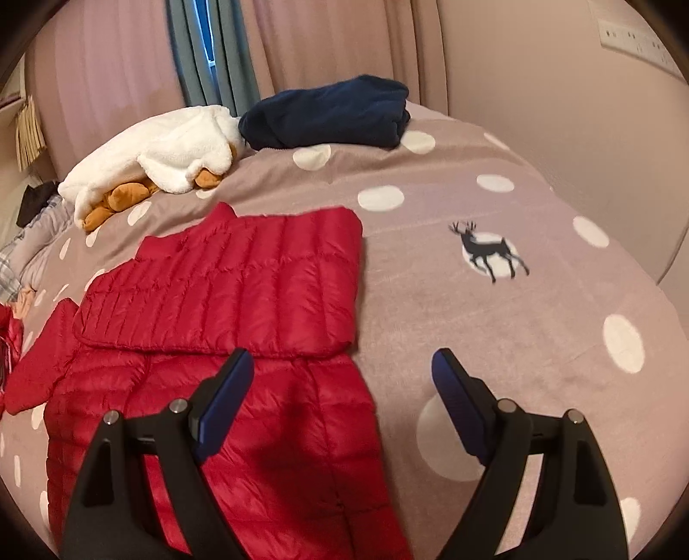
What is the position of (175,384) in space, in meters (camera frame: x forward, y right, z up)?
(0.166, -0.135, -0.081)

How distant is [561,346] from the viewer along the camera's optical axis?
6.54 inches

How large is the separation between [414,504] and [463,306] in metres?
0.166

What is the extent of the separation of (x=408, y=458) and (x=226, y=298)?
7.73 inches

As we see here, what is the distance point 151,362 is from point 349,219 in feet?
0.822

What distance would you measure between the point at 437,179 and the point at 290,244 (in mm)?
274

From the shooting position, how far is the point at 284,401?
15.6 cm

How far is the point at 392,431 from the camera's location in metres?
0.156

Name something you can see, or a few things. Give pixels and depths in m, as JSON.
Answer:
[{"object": "folded navy garment", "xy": [332, 112], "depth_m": 0.410}, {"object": "jacket", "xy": [280, 409], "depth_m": 0.153}]

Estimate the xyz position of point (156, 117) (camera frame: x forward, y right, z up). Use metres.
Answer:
(0.448, -0.487, 0.424)

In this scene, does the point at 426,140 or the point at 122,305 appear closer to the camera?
the point at 122,305

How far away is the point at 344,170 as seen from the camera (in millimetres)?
430

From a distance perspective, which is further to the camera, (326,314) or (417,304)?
(417,304)

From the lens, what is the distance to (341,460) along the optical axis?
0.129m

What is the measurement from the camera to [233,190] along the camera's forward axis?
415 mm

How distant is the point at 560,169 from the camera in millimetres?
604

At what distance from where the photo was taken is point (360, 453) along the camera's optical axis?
0.132 m

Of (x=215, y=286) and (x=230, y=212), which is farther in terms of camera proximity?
(x=230, y=212)
